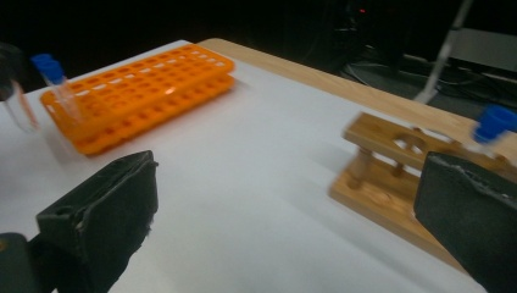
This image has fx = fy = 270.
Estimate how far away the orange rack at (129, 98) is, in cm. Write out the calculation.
Actual size: about 23.5 cm
Edge pixels: (58, 127), (233, 66)
Size in the image = sqrt((233 - 58)^2 + (127 - 66)^2) = 185 px
Distance from the camera = focal length * actual size / size in the image = 270 * 23.5 / 185 = 34.3 cm
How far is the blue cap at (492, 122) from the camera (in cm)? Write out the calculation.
Actual size: about 1.7 cm
Edge pixels: (485, 109), (499, 135)
Size in the image = sqrt((499 - 485)^2 + (135 - 109)^2) = 30 px
Distance from the camera = focal length * actual size / size in the image = 270 * 1.7 / 30 = 15.3 cm
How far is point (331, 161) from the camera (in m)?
0.305
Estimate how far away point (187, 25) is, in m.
1.342
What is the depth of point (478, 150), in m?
0.171
